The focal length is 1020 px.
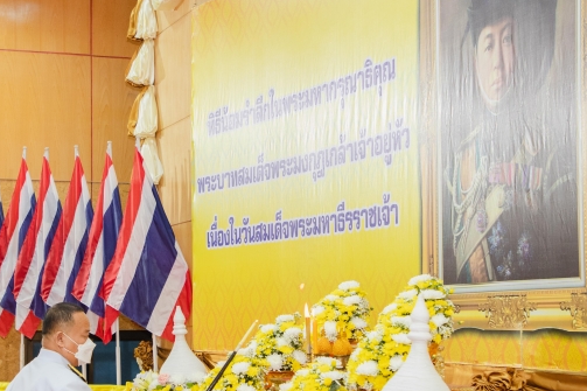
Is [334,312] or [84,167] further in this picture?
[84,167]

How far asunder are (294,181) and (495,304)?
6.32 feet

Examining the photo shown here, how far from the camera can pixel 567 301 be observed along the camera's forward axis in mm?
4195

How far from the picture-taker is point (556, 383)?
417 centimetres

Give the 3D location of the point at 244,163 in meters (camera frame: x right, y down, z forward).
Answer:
(-0.32, -0.21, 6.73)

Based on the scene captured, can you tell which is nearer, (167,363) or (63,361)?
(63,361)

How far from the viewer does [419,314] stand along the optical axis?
3311 millimetres

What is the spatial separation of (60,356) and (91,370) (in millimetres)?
4866

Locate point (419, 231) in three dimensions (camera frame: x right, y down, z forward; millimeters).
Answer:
(616, 178, 5044)

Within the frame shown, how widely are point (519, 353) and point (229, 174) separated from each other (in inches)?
117

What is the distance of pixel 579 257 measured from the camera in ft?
13.6

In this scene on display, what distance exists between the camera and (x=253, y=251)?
6.53 meters

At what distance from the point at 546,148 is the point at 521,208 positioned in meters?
0.28

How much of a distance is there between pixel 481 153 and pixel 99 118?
5.29 meters

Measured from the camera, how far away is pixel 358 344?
13.6 feet

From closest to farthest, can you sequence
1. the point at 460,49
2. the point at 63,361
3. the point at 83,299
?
1. the point at 63,361
2. the point at 460,49
3. the point at 83,299

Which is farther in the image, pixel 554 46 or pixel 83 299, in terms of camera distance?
pixel 83 299

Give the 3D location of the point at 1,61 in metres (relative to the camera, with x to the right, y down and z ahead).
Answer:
(-2.57, -1.18, 8.92)

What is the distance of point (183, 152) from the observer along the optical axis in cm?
767

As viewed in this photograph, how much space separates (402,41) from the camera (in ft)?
17.3

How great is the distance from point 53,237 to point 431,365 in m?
5.16

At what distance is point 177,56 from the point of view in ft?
25.6

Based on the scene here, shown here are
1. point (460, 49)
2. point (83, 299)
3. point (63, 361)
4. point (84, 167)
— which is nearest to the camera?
point (63, 361)
